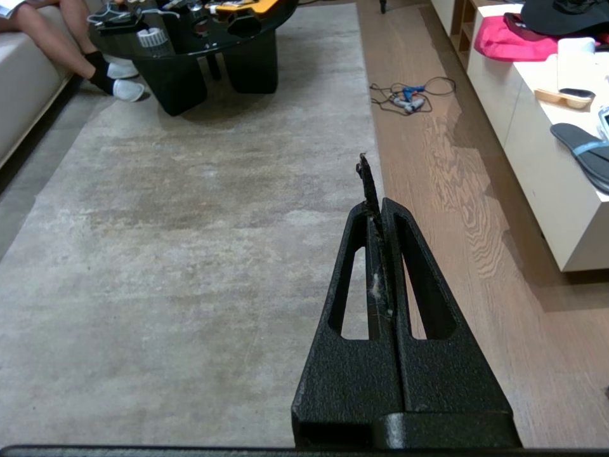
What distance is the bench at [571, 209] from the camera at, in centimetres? 103.4 cm
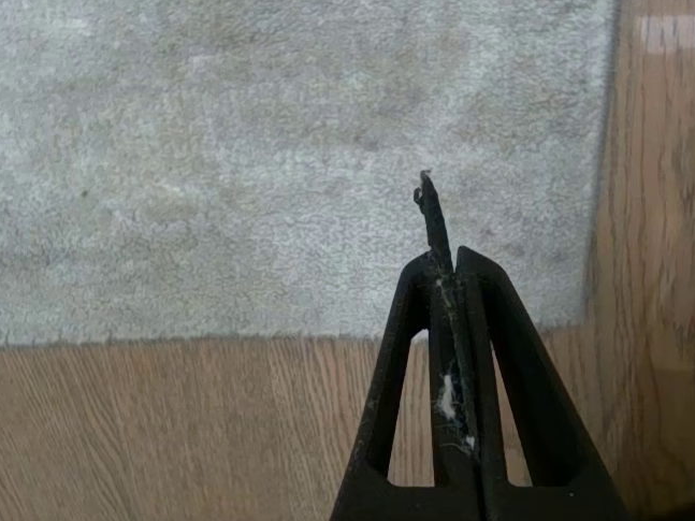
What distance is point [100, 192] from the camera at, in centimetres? 47.0 cm
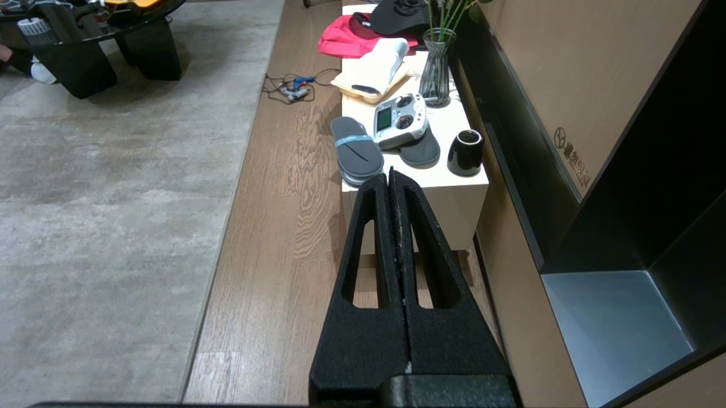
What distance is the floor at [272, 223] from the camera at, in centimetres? 144.4 cm
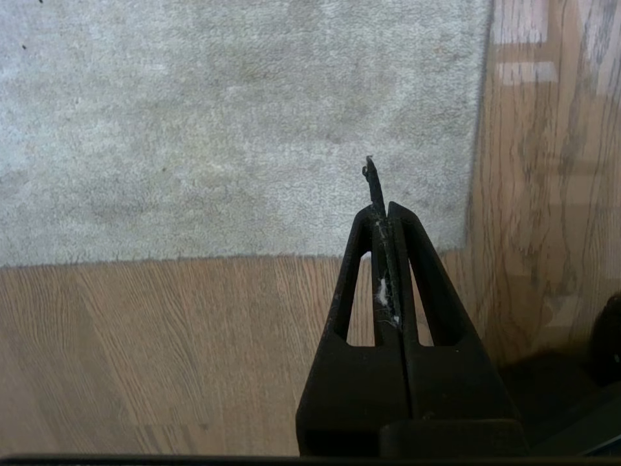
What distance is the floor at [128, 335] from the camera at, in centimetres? 58.9 cm
